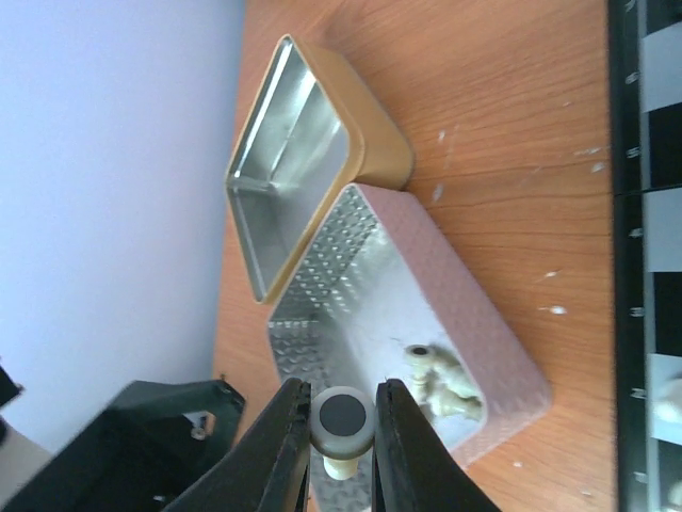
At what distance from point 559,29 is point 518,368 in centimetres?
17.6

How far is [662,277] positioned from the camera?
6.23 inches

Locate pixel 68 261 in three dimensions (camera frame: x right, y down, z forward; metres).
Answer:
(-0.374, 0.011, 0.569)

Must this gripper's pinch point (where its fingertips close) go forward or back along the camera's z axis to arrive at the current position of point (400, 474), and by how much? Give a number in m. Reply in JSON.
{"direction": "back", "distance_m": 0.041}

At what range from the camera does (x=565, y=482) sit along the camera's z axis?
19.7 centimetres

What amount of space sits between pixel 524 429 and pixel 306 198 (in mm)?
294

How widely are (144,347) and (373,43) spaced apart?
53.0 cm

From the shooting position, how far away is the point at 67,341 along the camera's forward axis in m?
0.571

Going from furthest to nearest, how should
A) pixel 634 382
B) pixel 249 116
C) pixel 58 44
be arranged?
1. pixel 58 44
2. pixel 249 116
3. pixel 634 382

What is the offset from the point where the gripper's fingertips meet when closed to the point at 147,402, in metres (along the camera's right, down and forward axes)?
(-0.087, 0.033, 0.088)

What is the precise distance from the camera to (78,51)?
56.7 cm

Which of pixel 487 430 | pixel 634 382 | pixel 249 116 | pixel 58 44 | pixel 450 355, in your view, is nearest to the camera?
pixel 634 382

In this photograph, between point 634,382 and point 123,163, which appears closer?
point 634,382

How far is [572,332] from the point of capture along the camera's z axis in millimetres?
200

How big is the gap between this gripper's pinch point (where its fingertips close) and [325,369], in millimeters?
281

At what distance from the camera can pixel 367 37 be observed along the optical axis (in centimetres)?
36.0

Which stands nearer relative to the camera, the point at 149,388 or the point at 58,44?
the point at 149,388

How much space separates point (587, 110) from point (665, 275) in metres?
0.090

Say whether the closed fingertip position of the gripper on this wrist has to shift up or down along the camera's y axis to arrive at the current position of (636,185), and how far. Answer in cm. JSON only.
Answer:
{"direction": "up", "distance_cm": 6.1}

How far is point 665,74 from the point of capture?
6.39 inches

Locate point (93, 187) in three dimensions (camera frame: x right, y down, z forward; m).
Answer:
(-0.348, -0.094, 0.582)

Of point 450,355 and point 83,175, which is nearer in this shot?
point 450,355

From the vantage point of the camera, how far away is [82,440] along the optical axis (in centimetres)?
18.1

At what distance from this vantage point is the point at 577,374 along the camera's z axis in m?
0.197

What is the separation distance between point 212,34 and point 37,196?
0.360 metres

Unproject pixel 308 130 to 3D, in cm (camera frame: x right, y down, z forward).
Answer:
(-3.3, -12.8, 43.3)

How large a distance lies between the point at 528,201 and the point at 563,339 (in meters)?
0.074
